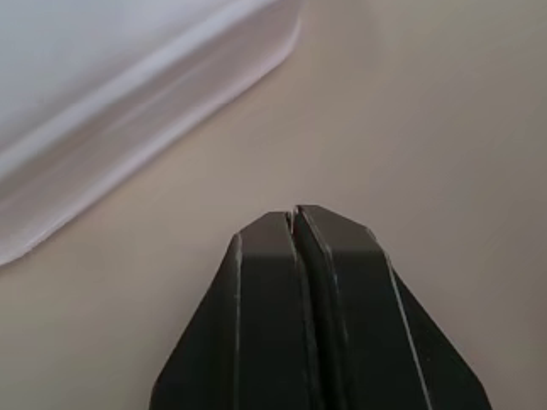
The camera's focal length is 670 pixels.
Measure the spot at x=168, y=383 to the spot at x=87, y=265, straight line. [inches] Roughly 1.5in.
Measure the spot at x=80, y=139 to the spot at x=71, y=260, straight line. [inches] Roughly 0.8in.
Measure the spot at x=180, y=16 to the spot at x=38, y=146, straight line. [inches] Roughly 1.1in.
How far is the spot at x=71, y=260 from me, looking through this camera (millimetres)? 97mm.
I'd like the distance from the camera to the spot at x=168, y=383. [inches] About 2.5in from the camera.
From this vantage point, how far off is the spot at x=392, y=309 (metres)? It's roughly 0.068m from the lens.
